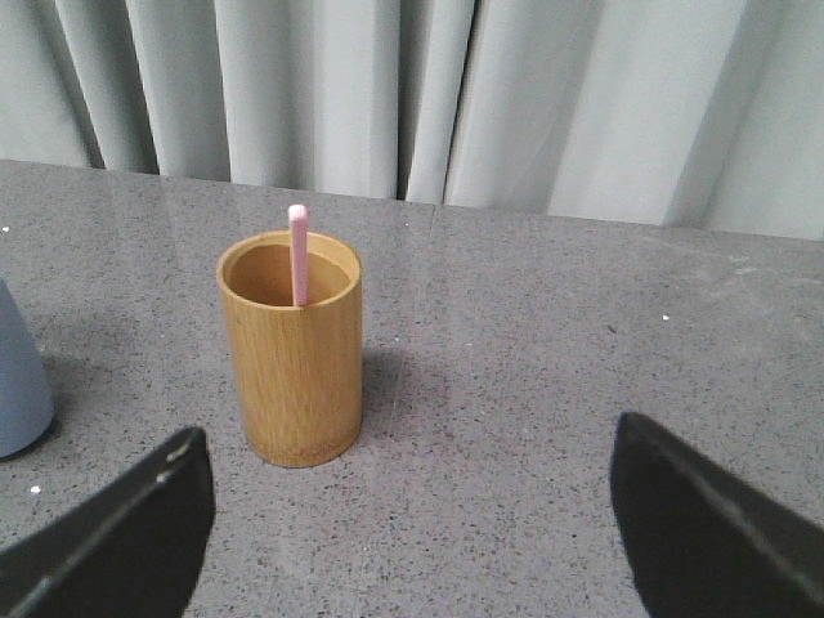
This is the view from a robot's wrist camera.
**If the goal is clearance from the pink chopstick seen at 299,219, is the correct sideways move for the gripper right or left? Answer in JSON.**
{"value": "right"}

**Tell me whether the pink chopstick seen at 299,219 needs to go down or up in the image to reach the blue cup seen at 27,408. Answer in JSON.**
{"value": "down"}

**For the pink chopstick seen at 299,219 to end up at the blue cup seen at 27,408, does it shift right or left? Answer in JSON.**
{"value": "left"}

